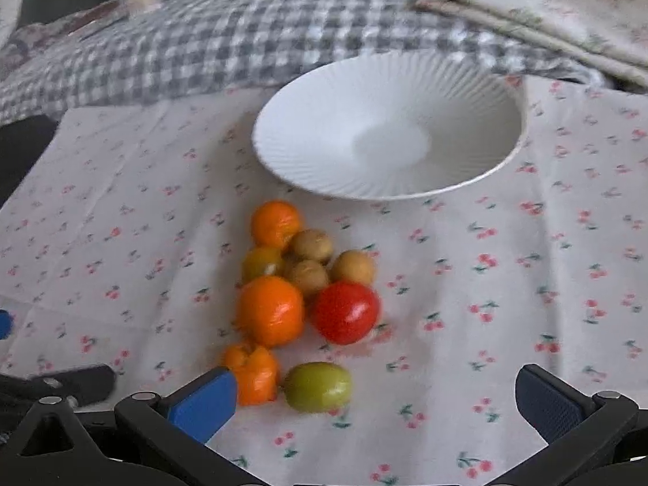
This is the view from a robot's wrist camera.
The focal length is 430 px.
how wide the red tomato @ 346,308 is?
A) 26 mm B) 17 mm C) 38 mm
C) 38 mm
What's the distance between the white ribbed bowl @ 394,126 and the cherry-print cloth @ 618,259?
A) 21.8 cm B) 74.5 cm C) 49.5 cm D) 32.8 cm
A) 21.8 cm
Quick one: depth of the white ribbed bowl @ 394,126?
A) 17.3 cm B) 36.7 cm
B) 36.7 cm
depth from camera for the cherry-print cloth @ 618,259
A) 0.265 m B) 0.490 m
A) 0.265 m
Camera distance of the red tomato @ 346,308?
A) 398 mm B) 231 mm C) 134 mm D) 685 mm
B) 231 mm
